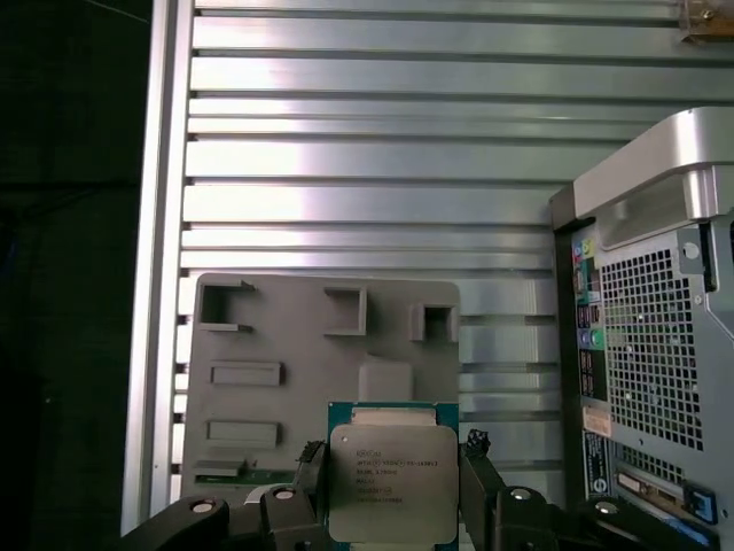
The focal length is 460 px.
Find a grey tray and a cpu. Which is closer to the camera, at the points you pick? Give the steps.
Grey tray: pixel (288, 333), depth ≈ 37.2 cm
Cpu: pixel (392, 493), depth ≈ 14.8 cm
Comparison: 14.8 < 37.2
Closer to the camera: cpu
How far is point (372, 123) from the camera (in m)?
0.401
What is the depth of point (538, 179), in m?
0.399
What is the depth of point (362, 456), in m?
0.150
